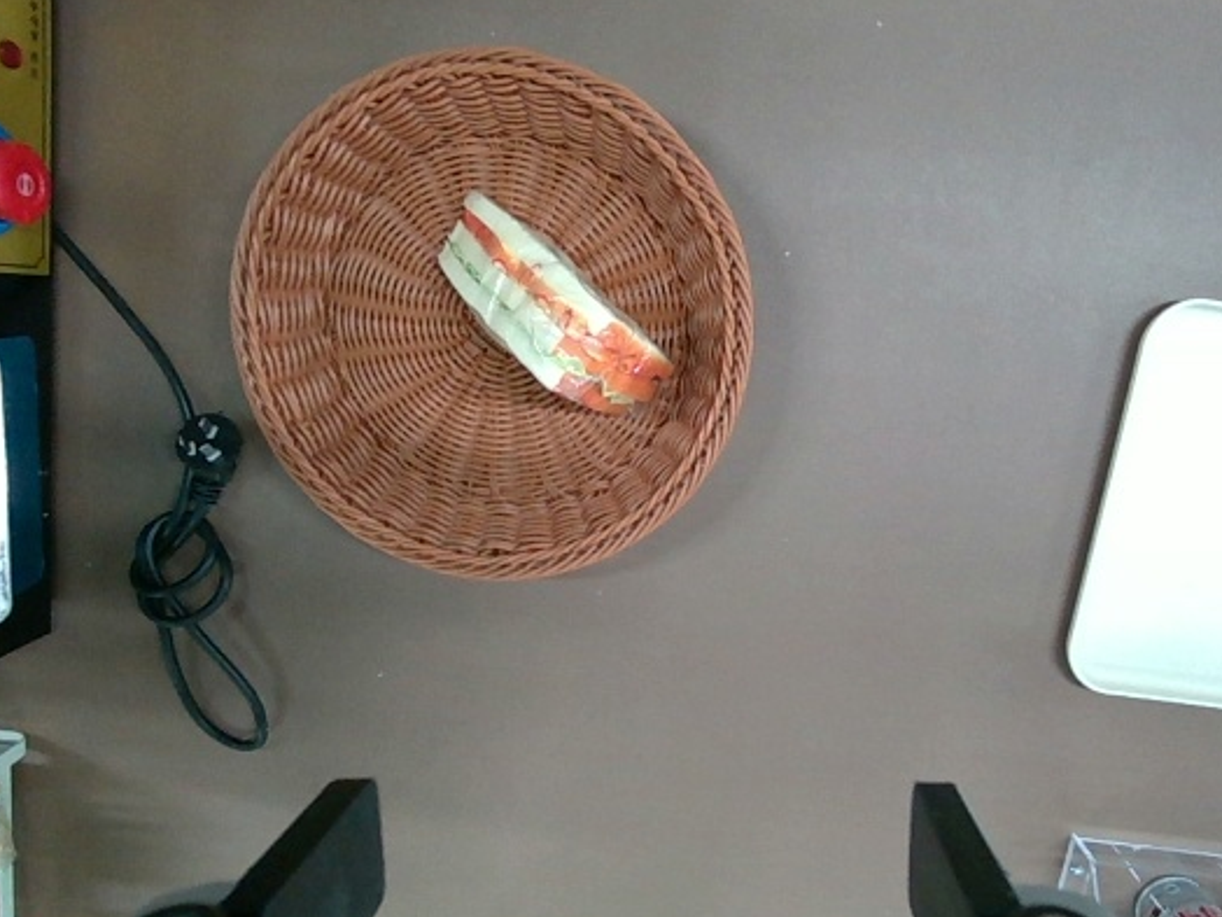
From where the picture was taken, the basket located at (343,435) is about 54.5 cm away.
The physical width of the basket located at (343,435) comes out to 29.0 cm.
